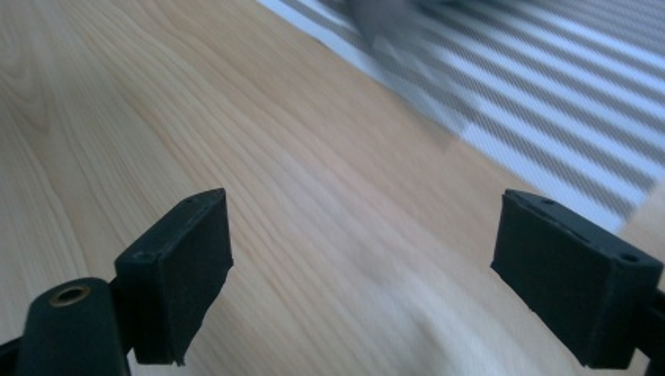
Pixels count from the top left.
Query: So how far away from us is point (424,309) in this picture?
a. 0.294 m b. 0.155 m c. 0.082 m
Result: b
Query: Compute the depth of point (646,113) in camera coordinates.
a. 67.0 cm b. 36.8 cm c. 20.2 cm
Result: c
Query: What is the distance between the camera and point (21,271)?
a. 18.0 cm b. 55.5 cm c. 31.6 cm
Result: a
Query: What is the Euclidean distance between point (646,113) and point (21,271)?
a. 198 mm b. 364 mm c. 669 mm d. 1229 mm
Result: b
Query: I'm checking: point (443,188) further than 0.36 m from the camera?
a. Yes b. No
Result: b
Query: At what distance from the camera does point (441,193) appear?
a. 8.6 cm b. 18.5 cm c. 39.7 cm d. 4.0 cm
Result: b
